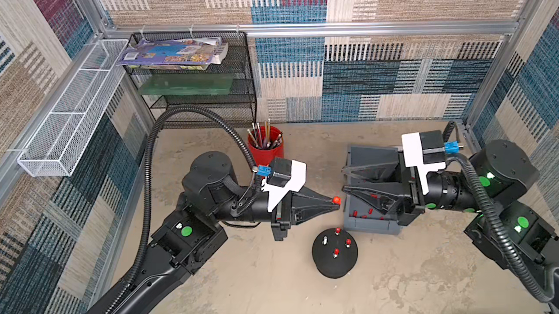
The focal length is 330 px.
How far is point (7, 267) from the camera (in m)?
0.642
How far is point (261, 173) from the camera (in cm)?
43.8
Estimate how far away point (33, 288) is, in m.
0.708
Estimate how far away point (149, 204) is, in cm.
48.5
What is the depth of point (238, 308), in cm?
82.8
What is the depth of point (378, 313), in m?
0.822
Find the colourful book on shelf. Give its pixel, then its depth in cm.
(191, 53), 83.6 cm
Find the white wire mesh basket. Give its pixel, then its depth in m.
(54, 148), 0.713 m
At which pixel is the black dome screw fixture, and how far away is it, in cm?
(335, 250), 78.4 cm
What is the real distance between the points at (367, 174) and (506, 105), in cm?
82.1
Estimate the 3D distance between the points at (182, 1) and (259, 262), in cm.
74.1
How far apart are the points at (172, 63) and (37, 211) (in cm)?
44.2
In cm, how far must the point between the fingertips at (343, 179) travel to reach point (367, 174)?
4.7
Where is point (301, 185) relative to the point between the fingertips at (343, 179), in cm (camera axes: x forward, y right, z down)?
-3.0, -6.1, 0.5
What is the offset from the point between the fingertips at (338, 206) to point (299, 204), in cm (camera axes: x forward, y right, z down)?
-2.9, -6.1, -0.8
